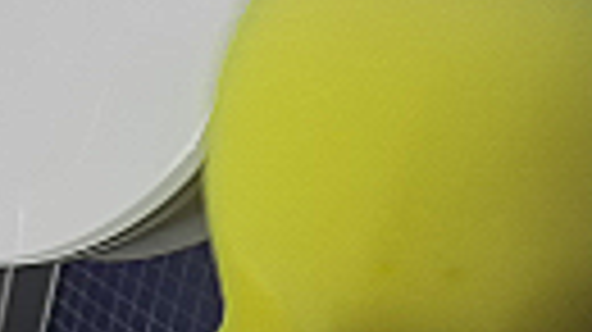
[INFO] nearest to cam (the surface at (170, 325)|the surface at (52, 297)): The surface at (170, 325).
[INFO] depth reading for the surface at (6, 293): 85.9 centimeters.
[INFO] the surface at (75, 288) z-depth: 92.2 centimeters.
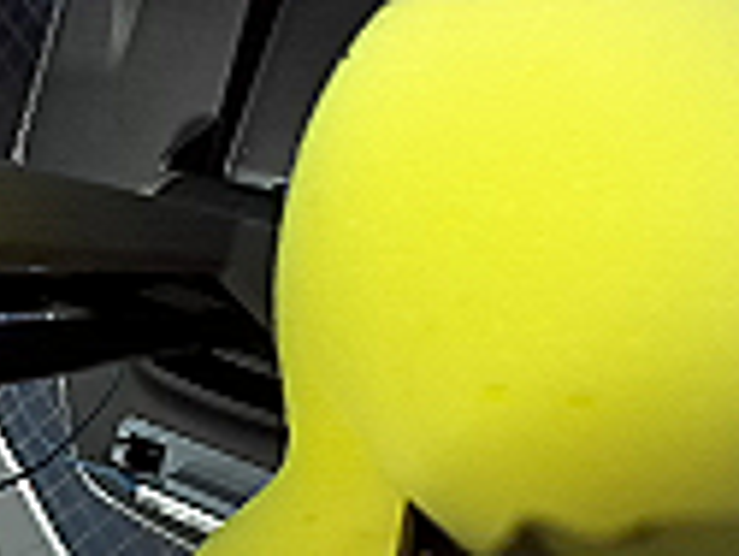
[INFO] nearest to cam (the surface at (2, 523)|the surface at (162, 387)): The surface at (162, 387).
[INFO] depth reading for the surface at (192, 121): 46.8 centimeters.
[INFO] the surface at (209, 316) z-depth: 27.4 centimeters.
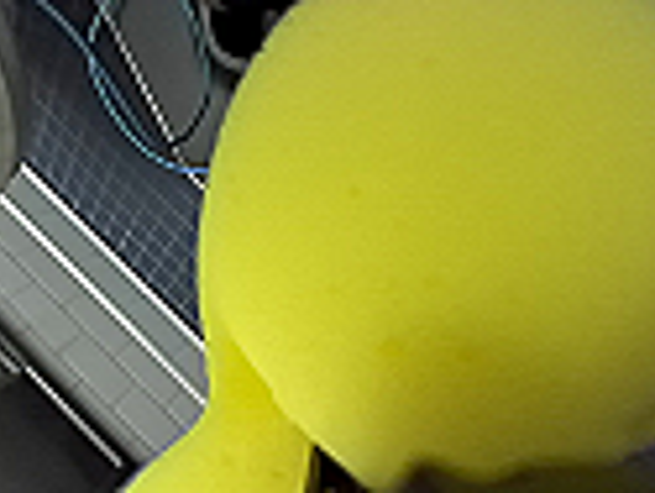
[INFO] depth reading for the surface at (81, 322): 90.9 centimeters.
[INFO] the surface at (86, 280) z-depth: 96.1 centimeters.
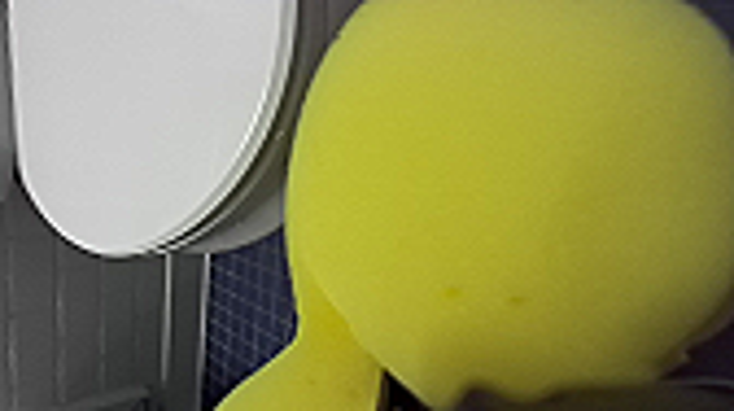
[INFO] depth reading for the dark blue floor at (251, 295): 96.2 centimeters.
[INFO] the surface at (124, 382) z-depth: 95.6 centimeters.
